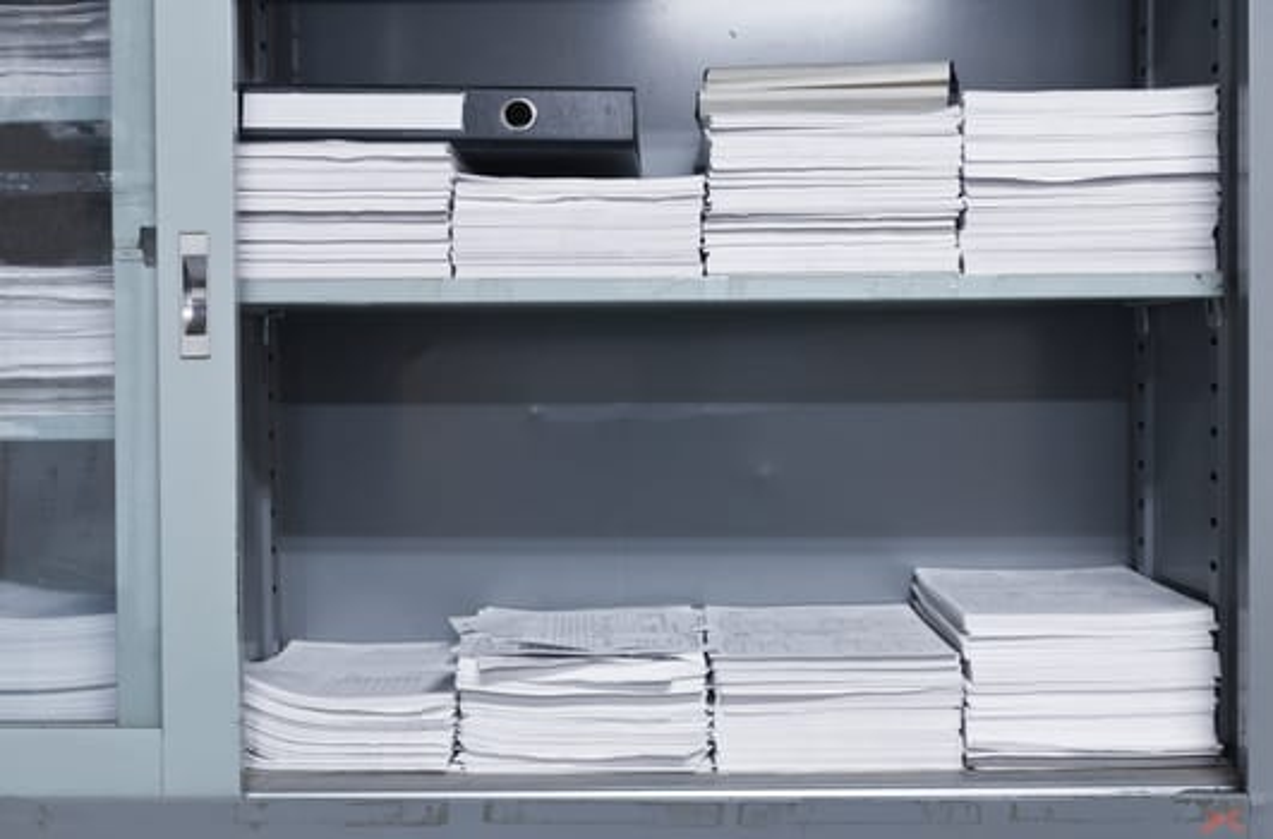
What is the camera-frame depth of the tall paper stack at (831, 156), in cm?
124.0
